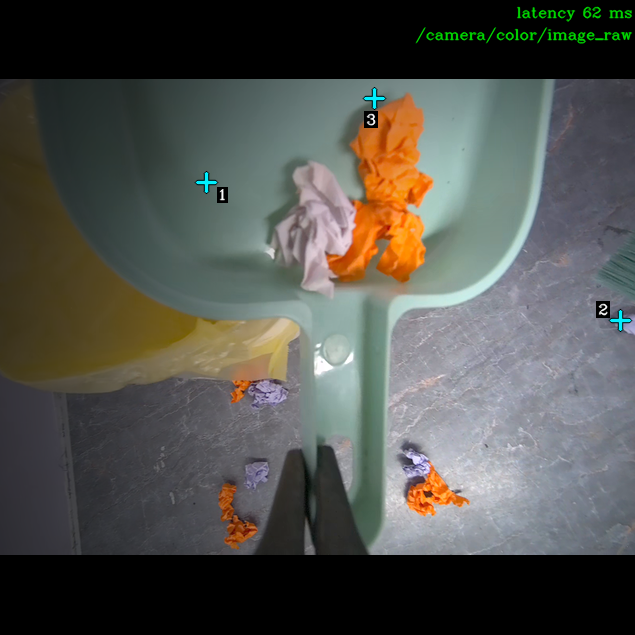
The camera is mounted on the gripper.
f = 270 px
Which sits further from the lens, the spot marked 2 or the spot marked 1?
the spot marked 2
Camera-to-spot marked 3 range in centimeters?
10.4 cm
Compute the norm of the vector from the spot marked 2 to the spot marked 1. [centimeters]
50.8 cm
